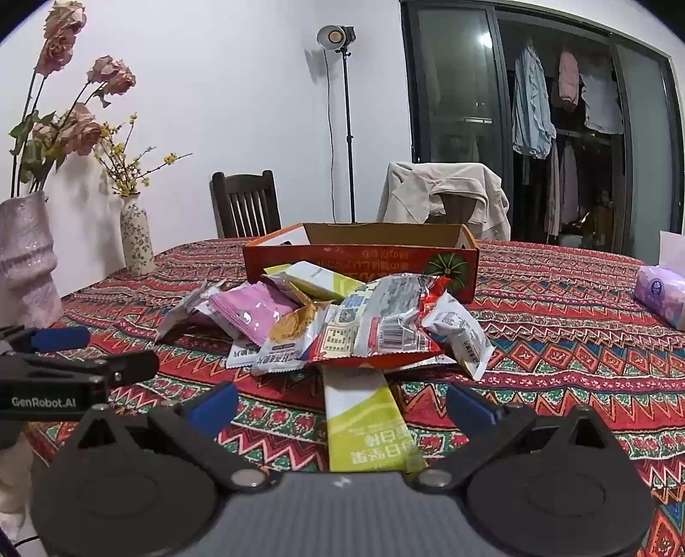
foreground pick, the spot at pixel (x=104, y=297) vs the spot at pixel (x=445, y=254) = The spot at pixel (x=445, y=254)
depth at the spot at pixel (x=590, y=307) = 14 in
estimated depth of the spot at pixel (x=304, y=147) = 63 in
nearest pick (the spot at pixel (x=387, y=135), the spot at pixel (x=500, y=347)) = The spot at pixel (x=500, y=347)
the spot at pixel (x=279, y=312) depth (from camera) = 12 in
